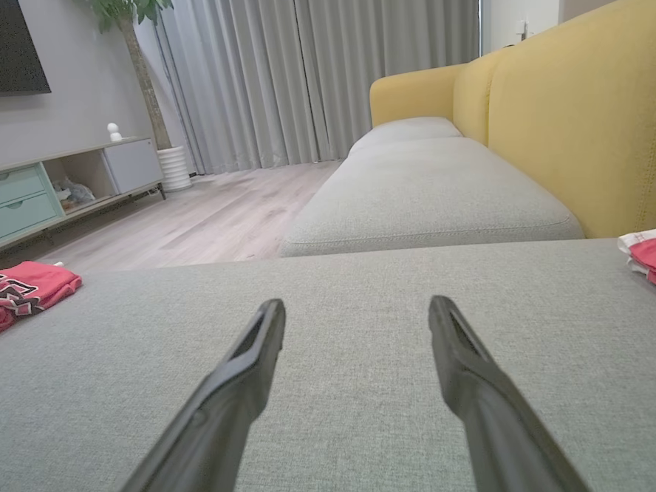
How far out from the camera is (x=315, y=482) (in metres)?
0.184

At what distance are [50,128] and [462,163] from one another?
2.901 metres

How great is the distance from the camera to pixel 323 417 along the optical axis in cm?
22.1

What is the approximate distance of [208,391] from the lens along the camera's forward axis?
0.253 feet

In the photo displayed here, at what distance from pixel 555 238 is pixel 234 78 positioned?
388.9 cm

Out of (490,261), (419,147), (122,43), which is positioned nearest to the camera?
(490,261)

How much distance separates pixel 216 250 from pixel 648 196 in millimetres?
1626

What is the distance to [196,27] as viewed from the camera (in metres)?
3.759

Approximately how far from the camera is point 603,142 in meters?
0.582

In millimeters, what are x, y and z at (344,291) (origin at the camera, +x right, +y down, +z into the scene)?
(17, 46, 364)

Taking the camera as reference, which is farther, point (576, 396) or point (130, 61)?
point (130, 61)

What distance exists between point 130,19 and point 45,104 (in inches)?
41.43

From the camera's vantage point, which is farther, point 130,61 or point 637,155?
point 130,61

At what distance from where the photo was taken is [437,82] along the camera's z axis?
269.1cm

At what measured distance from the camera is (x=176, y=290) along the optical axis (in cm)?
44.3

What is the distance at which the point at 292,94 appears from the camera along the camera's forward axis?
379.0 centimetres

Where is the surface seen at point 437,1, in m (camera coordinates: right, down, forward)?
(0.960, -2.128, 3.271)

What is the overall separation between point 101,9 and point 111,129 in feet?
3.173

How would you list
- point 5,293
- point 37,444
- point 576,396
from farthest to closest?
1. point 5,293
2. point 37,444
3. point 576,396

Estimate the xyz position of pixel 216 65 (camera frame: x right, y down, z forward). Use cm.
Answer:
(-110.5, -178.7, 384.0)

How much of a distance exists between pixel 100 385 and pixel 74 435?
4.8cm

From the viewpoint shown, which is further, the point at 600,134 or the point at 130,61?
the point at 130,61

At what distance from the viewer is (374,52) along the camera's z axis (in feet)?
11.533
